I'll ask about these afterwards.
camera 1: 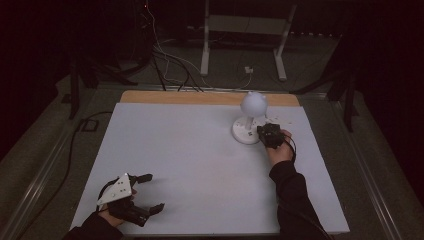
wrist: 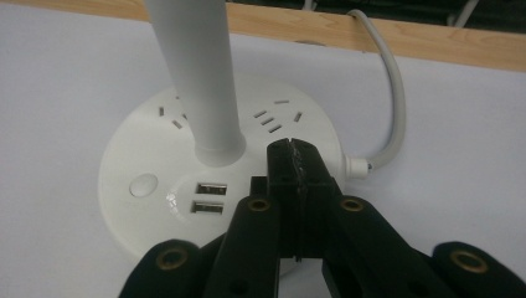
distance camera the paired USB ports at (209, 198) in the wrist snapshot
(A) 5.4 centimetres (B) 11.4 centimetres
(B) 11.4 centimetres
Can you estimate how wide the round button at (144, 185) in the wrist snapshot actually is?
1.2 centimetres
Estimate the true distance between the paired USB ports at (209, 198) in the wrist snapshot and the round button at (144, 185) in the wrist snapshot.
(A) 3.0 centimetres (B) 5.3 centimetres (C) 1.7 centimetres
(A) 3.0 centimetres
